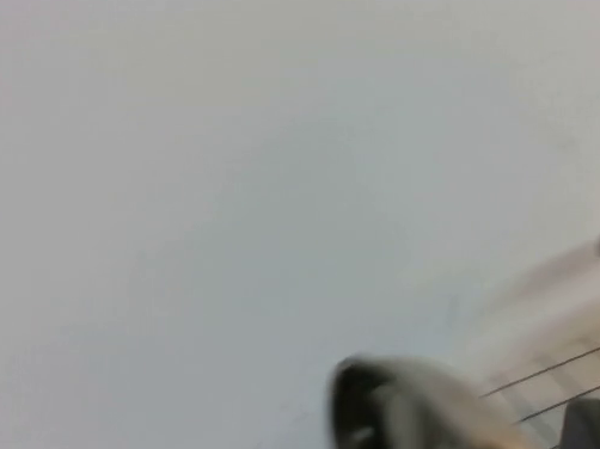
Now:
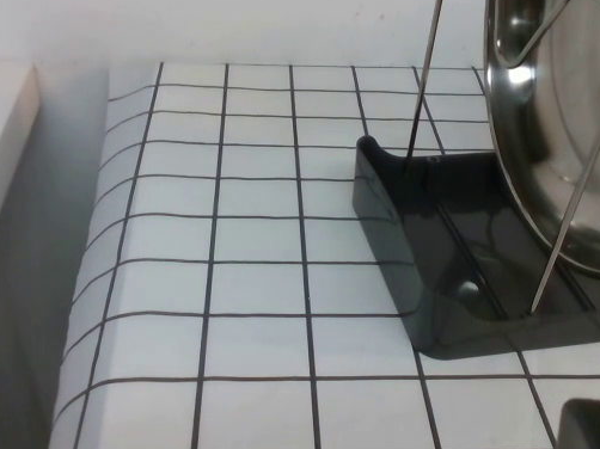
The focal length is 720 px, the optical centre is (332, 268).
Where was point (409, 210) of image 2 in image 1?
out of view
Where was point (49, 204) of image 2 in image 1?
out of view
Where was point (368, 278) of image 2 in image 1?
out of view
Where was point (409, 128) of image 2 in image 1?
out of view
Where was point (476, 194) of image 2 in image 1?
out of view
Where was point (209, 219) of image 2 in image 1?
out of view
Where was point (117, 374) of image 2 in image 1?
out of view
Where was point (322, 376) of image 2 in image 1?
out of view
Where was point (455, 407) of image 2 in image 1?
out of view
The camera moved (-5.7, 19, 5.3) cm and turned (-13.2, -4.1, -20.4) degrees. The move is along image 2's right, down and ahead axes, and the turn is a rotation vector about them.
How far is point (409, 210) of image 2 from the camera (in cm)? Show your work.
In image 1: out of view, so can't triangulate
Depth by eye ≈ 45.3 cm
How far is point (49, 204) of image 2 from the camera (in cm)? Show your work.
In image 1: out of view, so can't triangulate
Depth by eye ≈ 62.2 cm
